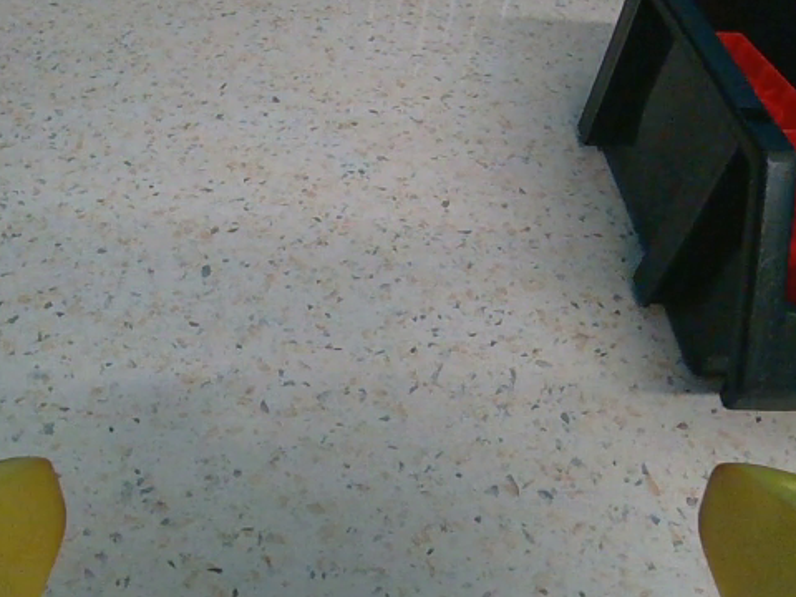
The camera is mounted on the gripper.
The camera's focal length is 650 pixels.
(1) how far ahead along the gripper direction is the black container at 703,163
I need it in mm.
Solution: 118
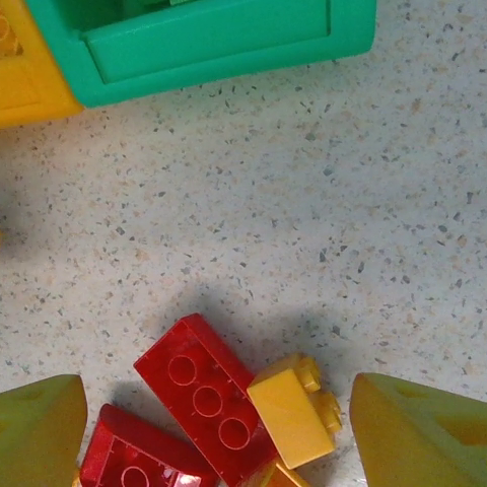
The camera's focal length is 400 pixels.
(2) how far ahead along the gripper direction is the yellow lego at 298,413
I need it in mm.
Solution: 32
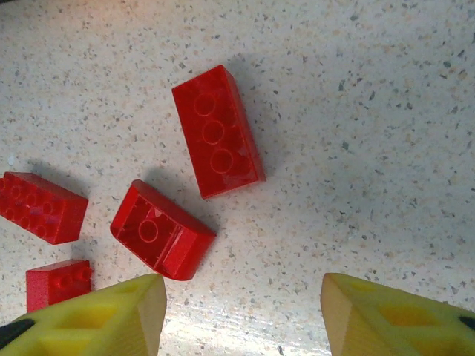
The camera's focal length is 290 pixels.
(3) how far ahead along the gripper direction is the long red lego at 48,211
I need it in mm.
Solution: 94
